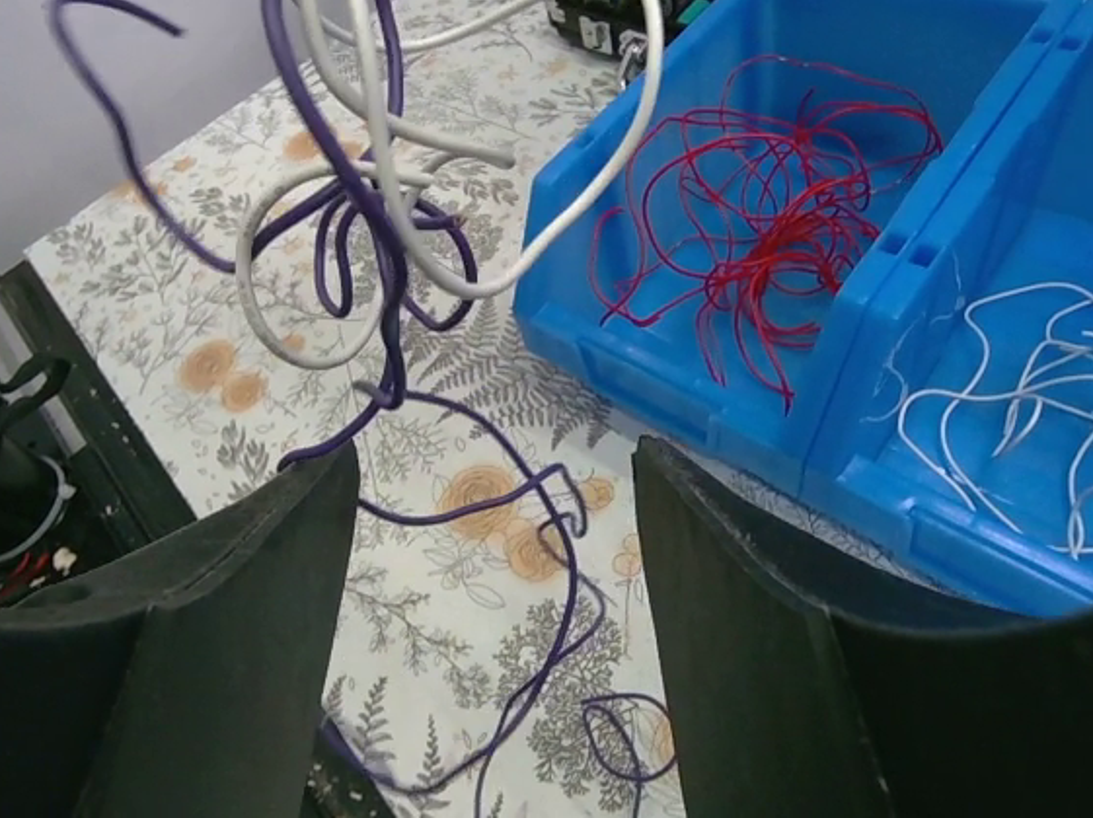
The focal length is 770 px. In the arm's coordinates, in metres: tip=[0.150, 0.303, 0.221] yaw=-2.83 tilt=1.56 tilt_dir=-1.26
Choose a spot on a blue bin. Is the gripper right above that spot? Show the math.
Blue bin: at (957, 39)
Where the gripper would land: (629, 726)
Gap right in the picture ≈ 0.198 m
Gap up in the picture ≈ 0.269 m
Picture right, in the arm's axes = (cos(yaw), sin(yaw)) = (cos(-2.83), sin(-2.83)) = (-0.952, -0.307)
Picture up, in the arm's axes = (-sin(yaw), cos(yaw)) = (0.307, -0.952)
Move = gap right * picture right + gap up * picture up = 0.198 * (-0.952, -0.307) + 0.269 * (0.307, -0.952) = (-0.106, -0.317) m
New position = tip + move = (0.150, 0.303) + (-0.106, -0.317) = (0.044, -0.014) m
Distance to move = sqrt((-0.106)^2 + (-0.317)^2) = 0.334 m
Lined up (within 0.02 m)? 0.334 >= 0.02, so no
